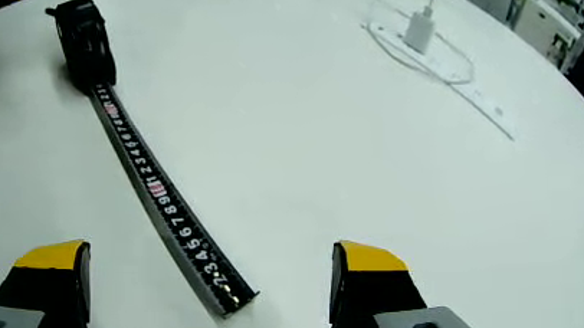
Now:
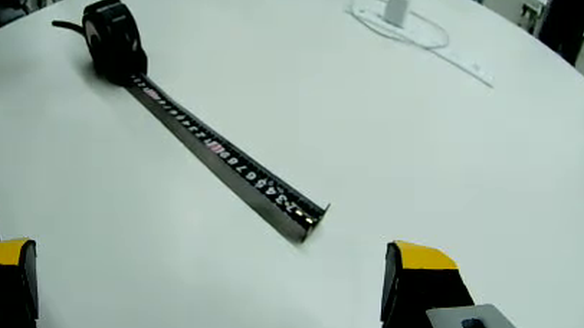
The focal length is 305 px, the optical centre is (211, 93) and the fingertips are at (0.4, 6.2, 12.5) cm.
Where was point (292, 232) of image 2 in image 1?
[215, 306]
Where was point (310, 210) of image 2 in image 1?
[240, 289]
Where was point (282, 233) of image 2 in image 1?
[205, 304]
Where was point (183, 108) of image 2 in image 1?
[138, 133]
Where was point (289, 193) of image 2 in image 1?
[222, 263]
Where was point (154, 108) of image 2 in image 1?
[109, 127]
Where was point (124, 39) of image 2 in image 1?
[86, 47]
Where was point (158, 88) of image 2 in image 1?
[120, 103]
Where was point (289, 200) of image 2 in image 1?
[220, 271]
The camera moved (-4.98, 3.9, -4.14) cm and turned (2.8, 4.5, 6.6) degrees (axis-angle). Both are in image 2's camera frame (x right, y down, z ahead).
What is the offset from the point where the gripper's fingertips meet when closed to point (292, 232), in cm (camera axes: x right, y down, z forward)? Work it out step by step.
Same point in image 1: (215, 306)
Lens distortion: too large to triangulate
Depth by eye ≈ 19.3 cm
Right of the camera ≈ 5.7 cm
Down from the camera ≈ 9.7 cm
Offset = (right, down, depth) − fingertips = (5.7, 9.7, 19.3) − (0.4, 6.2, 12.5) = (5.3, 3.5, 6.8) cm
Between the fingers? no
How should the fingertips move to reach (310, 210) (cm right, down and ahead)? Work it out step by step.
Same point in image 1: (240, 289)
Lens distortion: too large to triangulate
Depth by eye ≈ 18.9 cm
Right of the camera ≈ 6.7 cm
Down from the camera ≈ 7.9 cm
Offset = (right, down, depth) − fingertips = (6.7, 7.9, 18.9) − (0.4, 6.2, 12.5) = (6.3, 1.7, 6.4) cm
Between the fingers? no
